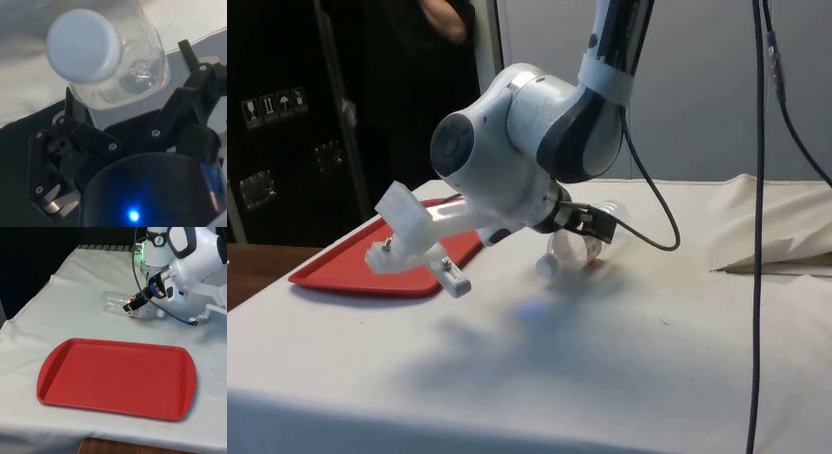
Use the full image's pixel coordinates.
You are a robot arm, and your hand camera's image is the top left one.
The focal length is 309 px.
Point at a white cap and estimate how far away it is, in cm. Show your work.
Pixel: (83, 46)
Endpoints: (46, 46), (122, 46)
Size in the image = 122 - 46 = 76 px
Actual size: about 3.4 cm
Depth = focal length * actual size / size in the image = 309 * 3.4 / 76 = 13.8 cm
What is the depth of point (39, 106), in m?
0.717
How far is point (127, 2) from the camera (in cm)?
20.8
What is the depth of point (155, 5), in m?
0.242
